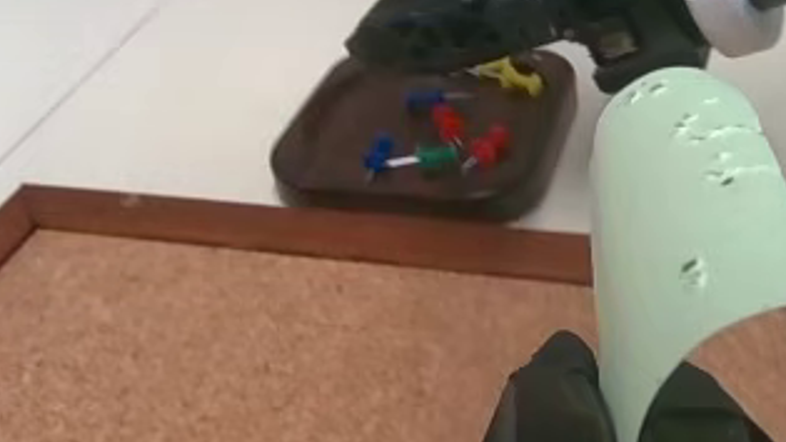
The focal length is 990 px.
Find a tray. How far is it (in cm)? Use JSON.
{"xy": [323, 153], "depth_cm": 31.5}
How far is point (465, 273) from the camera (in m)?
0.257
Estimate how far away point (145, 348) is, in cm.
24.7
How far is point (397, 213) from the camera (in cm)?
29.3
